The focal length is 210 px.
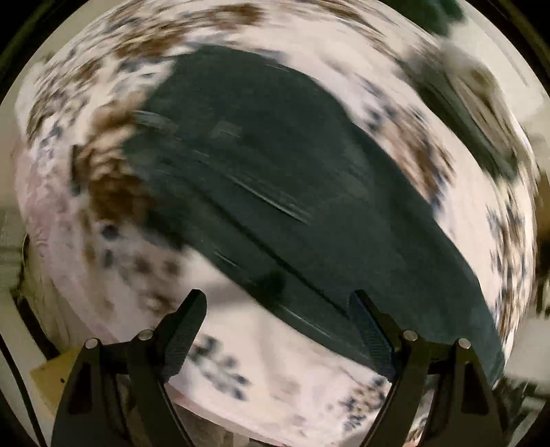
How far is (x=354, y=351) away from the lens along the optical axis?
17.8cm

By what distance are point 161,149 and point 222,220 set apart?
0.281 feet

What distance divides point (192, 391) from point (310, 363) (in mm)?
131

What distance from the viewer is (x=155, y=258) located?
0.17 meters

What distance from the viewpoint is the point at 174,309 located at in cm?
17.3

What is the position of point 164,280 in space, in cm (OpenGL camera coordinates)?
(-10.3, -4.4, -17.2)

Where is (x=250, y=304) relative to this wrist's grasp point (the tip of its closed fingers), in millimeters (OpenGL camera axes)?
(-22, -28, -48)

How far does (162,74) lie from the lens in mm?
176

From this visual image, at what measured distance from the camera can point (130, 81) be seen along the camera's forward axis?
166 mm

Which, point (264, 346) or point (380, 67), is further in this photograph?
point (380, 67)

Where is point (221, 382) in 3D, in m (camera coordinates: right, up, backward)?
(-0.055, -0.152, -0.172)

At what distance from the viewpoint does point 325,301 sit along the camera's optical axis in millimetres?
171

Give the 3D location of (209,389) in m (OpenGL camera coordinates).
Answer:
(-0.070, -0.164, -0.169)

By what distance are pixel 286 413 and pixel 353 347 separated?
0.11m

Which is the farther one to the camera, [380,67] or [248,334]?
[380,67]

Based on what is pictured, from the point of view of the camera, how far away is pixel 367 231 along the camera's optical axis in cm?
17.2

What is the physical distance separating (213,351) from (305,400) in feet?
0.39

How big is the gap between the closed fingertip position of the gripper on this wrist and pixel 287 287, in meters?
0.04

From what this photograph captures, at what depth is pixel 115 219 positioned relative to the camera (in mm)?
167

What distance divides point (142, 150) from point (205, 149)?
6.4 cm

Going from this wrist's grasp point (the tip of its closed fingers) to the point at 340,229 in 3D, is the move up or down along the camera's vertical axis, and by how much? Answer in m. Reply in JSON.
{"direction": "up", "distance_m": 0.038}

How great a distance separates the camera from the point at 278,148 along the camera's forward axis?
160 millimetres

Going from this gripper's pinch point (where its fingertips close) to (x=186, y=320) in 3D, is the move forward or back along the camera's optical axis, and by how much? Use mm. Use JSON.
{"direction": "back", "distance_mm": 48}

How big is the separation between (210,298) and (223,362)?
6.8 centimetres
